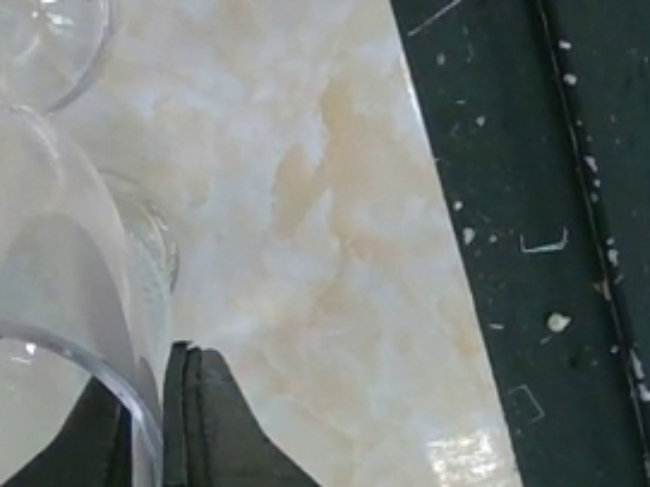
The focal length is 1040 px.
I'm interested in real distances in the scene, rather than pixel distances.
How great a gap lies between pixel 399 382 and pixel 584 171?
0.285ft

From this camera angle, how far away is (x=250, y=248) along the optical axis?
33.1 centimetres

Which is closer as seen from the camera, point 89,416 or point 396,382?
point 89,416

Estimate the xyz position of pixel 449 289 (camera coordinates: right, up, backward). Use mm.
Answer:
(37, -14, -331)

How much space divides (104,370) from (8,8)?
0.22 metres

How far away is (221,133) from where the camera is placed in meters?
0.32

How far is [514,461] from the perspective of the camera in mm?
350

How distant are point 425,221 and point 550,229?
0.04 meters

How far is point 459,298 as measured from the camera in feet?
1.09

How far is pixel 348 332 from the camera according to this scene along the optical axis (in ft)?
1.11

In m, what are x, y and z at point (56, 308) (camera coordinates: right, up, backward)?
(-0.033, -0.008, -0.123)

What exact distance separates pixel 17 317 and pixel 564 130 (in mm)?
242

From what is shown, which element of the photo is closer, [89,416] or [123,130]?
[89,416]

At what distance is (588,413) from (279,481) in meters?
0.28

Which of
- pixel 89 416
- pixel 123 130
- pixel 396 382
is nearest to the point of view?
pixel 89 416

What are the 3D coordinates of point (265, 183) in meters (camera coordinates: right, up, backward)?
(-0.020, 0.019, -0.324)

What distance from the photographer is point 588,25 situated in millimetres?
304

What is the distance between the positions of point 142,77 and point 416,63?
8.4 cm

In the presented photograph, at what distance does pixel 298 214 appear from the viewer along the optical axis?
0.33 metres

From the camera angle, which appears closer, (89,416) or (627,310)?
(89,416)

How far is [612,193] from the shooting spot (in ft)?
1.04

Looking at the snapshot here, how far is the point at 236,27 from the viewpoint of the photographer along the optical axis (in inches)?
12.19

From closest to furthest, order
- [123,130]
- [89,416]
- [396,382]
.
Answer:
[89,416] < [123,130] < [396,382]
